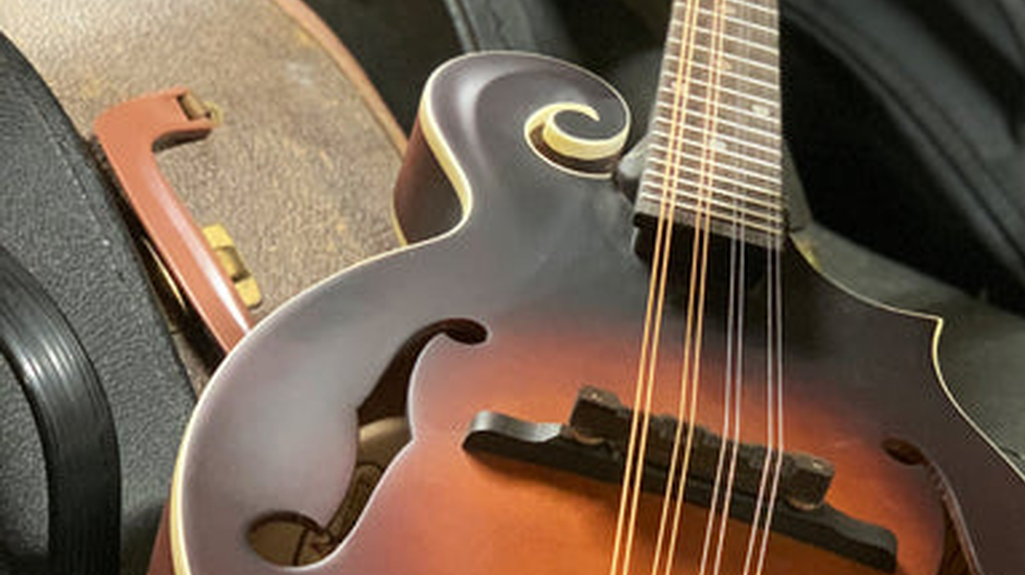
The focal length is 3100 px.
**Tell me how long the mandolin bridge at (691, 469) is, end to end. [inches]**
The actual length of the mandolin bridge at (691, 469) is close to 4.4 inches.

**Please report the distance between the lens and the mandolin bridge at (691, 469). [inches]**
The camera's distance to the mandolin bridge at (691, 469) comes out to 31.7 inches.

